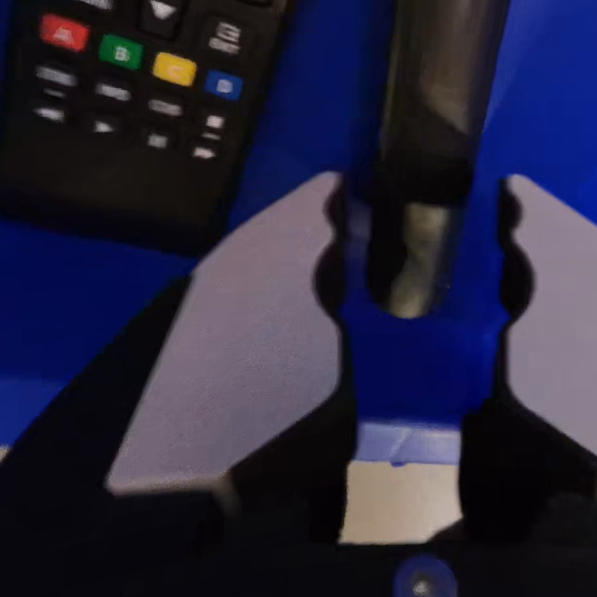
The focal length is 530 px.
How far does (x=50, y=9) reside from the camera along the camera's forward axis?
0.101 meters

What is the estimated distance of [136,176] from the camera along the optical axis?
125 millimetres

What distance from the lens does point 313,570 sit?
0.056 metres

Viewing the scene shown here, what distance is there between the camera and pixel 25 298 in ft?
0.404

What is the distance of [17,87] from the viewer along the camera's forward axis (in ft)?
0.360

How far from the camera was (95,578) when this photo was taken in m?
0.065

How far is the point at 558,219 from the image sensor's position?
9.8cm

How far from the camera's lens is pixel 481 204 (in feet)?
0.553

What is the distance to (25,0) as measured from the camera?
0.328 feet
